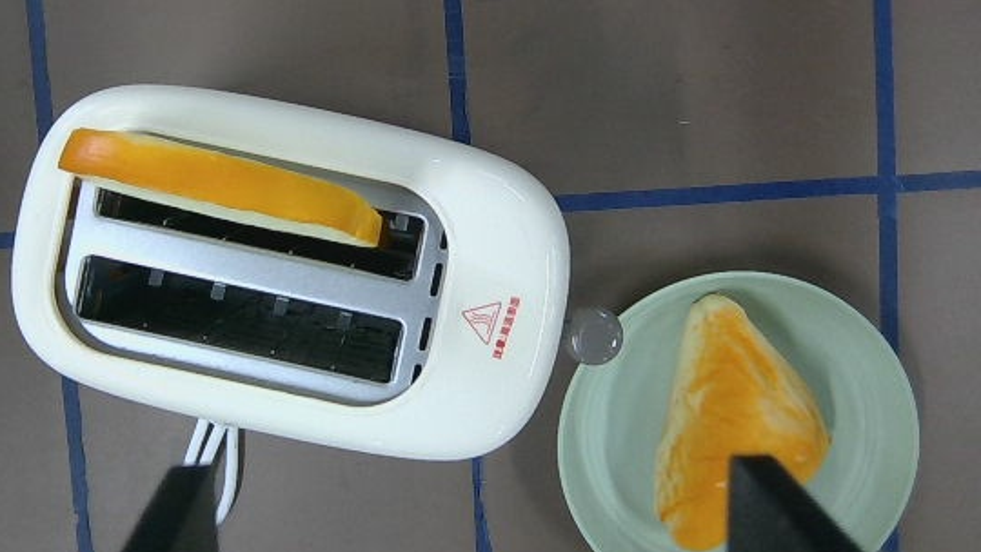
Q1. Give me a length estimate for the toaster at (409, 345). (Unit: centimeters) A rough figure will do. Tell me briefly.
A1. Along its longest axis, the toaster at (409, 345) measures 22 cm.

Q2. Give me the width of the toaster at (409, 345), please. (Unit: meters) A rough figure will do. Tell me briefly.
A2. The true width of the toaster at (409, 345) is 0.13 m.

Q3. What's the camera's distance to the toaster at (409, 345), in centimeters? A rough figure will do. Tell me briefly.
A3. The toaster at (409, 345) has a depth from the camera of 33 cm.

